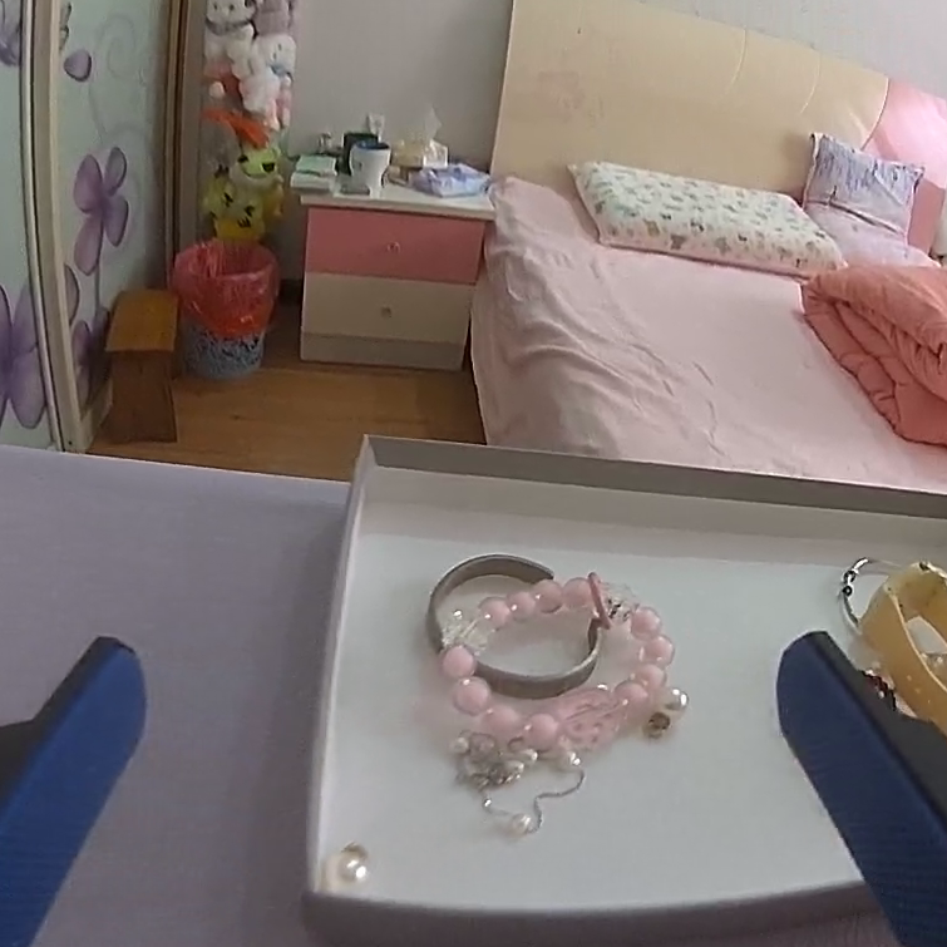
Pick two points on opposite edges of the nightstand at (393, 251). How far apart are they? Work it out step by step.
Actual size ≈ 47.1 cm
Endpoints: (385, 366), (398, 184)
Apparent size = √((398 - 385)² + (366 - 184)²) = 182 px
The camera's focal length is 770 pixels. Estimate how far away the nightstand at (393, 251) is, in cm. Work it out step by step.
Depth = focal length × actual size / apparent size = 770 × 47.1 / 182 = 199.3 cm
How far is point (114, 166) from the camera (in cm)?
153.3
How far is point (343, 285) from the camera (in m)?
1.879
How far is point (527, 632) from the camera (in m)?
0.273
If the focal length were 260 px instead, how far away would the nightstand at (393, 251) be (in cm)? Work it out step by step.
Depth = focal length × actual size / apparent size = 260 × 47.1 / 182 = 67.3 cm
